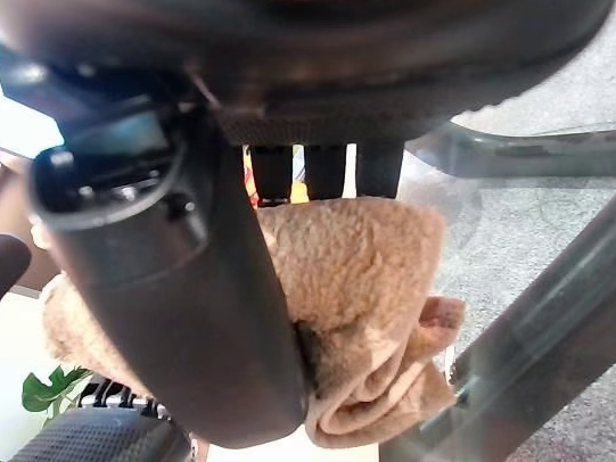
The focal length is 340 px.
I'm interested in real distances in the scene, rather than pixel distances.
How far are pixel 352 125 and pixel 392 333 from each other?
0.142 feet

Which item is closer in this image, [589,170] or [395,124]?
[395,124]

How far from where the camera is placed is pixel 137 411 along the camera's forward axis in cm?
17.5

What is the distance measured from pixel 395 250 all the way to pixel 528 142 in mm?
621

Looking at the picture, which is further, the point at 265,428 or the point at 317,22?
the point at 265,428

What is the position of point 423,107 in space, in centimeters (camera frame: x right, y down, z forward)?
(2.1, -2.2, 6.3)

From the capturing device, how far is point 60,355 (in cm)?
12.0

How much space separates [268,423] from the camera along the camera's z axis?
7.5cm

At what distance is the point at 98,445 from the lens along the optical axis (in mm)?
156

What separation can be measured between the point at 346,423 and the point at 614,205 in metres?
0.195

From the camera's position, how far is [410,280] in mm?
71

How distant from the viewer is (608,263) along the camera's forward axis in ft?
0.609

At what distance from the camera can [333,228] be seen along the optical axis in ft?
0.250

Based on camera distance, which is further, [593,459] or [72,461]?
[593,459]

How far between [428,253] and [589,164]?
615mm

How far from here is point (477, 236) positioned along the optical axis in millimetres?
676

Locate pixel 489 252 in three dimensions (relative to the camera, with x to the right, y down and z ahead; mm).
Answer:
(332, 39, 641)

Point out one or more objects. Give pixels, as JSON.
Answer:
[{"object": "fabric", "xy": [361, 286]}]
